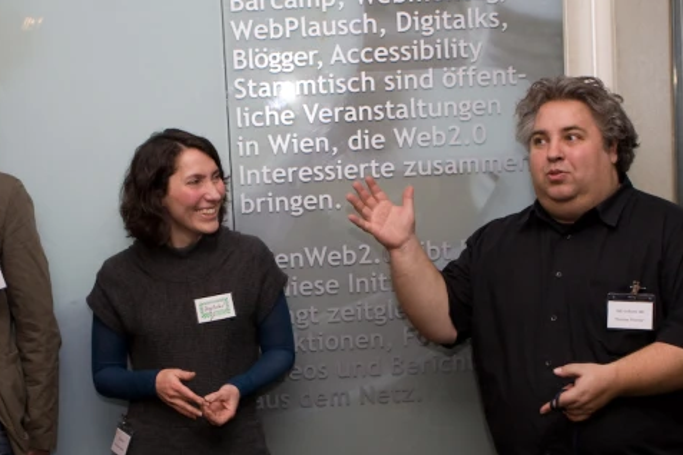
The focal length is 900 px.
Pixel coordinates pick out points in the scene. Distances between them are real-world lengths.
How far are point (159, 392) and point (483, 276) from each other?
92 centimetres

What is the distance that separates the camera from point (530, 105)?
2.45m

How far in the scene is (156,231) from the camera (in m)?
2.47

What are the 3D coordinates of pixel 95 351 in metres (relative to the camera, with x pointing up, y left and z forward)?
(-0.35, 0.70, 2.49)

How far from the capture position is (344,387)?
296 cm

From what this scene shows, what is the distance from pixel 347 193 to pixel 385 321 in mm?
439

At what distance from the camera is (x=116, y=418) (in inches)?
113

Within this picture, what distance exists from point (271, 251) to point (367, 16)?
82 cm

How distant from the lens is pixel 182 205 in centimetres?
242

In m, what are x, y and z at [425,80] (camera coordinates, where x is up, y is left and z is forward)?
(0.48, -0.27, 2.99)

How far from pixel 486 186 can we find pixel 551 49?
1.61ft

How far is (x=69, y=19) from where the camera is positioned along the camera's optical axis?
2.87 metres

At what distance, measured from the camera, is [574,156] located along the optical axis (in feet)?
7.62

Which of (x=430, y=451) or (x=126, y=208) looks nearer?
(x=126, y=208)

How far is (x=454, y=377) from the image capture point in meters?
3.01

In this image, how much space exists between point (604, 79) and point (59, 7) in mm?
1758

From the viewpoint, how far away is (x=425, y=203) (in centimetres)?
300

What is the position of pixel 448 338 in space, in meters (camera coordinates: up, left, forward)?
(-0.31, -0.29, 2.51)

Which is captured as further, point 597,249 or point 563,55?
point 563,55

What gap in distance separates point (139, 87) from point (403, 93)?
0.85 m

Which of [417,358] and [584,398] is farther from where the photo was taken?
[417,358]
